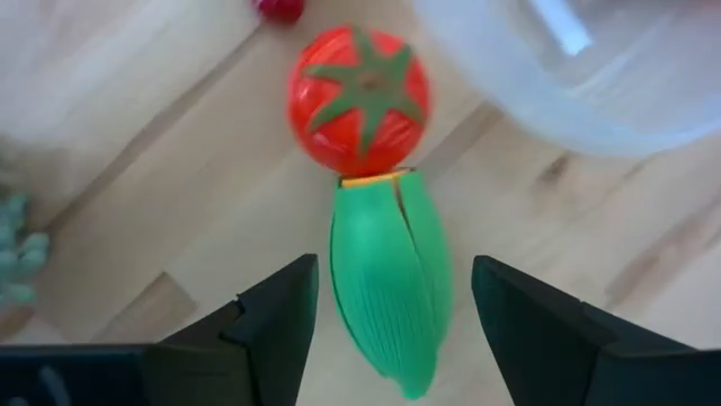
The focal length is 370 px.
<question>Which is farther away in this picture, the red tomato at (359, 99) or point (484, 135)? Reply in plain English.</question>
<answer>It's point (484, 135).</answer>
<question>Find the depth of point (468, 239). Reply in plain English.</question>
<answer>Depth: 171 mm.</answer>
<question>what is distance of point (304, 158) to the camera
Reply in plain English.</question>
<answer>I'd estimate 164 mm.</answer>
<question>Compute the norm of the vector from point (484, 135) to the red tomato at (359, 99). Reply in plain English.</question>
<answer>My estimate is 78 mm.</answer>
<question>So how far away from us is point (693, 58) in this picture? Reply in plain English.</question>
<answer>Its depth is about 171 mm.</answer>
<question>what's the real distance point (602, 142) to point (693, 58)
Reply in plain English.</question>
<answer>My estimate is 58 mm.</answer>
